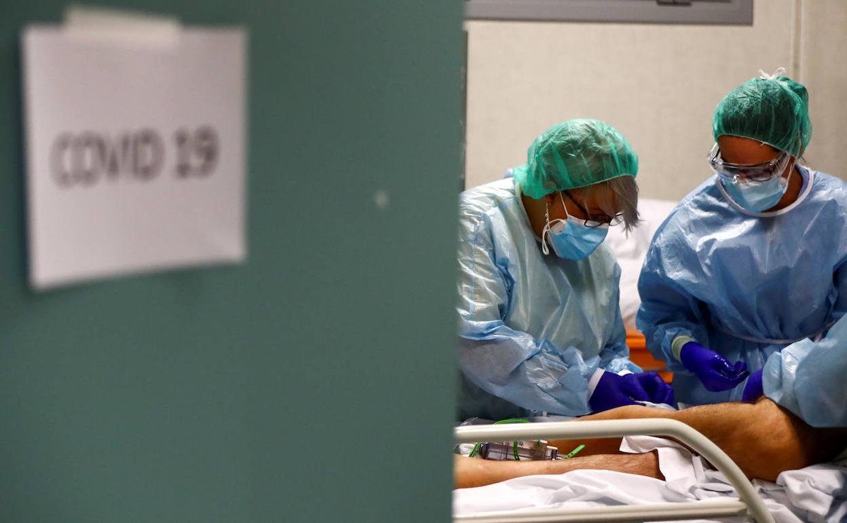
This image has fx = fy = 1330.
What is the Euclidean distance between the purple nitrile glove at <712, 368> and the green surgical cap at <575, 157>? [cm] 53.7 centimetres
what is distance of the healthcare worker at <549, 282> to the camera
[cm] 294.4 centimetres
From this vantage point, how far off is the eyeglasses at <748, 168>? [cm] 283.5 centimetres
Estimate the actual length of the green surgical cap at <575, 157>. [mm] 258 millimetres
